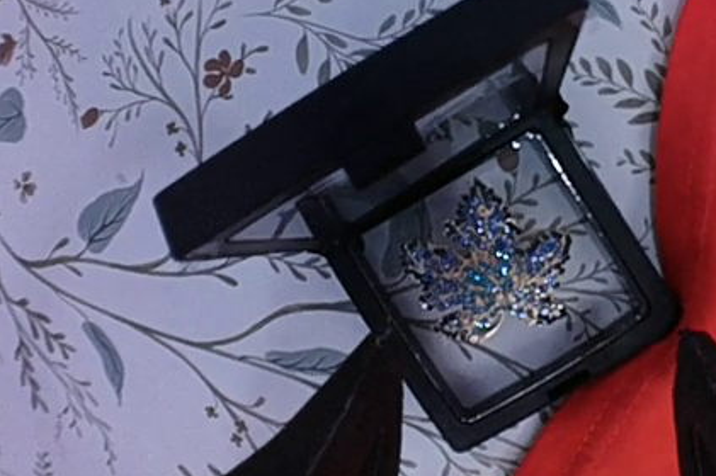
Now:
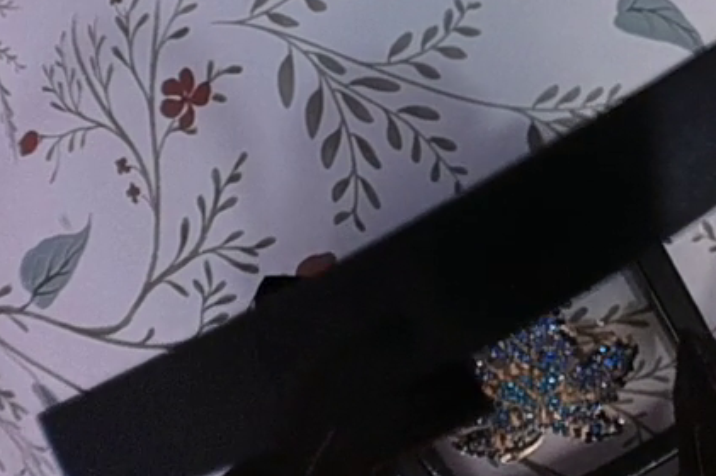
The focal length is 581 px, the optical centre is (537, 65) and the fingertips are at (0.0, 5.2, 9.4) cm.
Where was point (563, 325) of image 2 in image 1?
[510, 218]
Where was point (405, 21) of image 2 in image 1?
[390, 7]
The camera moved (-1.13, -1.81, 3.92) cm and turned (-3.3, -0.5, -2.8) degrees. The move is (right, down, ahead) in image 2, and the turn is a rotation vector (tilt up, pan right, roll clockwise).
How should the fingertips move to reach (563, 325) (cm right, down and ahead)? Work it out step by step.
Same point in image 1: (510, 218)
Lens distortion: too large to triangulate
Estimated depth ≈ 9.8 cm
Right of the camera ≈ 0.5 cm
Down from the camera ≈ 4.7 cm
Offset = (right, down, depth) − fingertips = (0.5, 4.7, 9.8) − (0.0, 5.2, 9.4) = (0.5, -0.5, 0.4) cm
Between the fingers? maybe
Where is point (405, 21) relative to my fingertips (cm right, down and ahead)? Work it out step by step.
Same point in image 1: (390, 7)
Lens distortion: small
Corrected for the turn = (390, 7) rotated by (3.3, 0.5, 2.8) degrees = (398, -34)
Parallax in y = -34 − 21 = -55 px
Pixels from centre = -34 − 65 = -99 px
Depth = (focal length × move down − pixels from centre × move ahead) / parallax = (581 × (-1.81) − (-99) × 3.92) / (-55) = (-1051.61 − (-388.08)) / (-55) = -663.53 / (-55) = 12.1 cm
Right of the camera = (x − centre x) × depth / focal length = (405 − 537) × 12.1 / 581 = -2.7 cm
Down from the camera = (y − centre y) × depth / focal length = (21 − 65) × 12.1 / 581 = -0.9 cm
Offset = (right, down, depth) − fingertips = (-2.7, -0.9, 12.1) − (0.0, 5.2, 9.4) = (-2.7, -6.1, 2.7) cm
Between the fingers? no
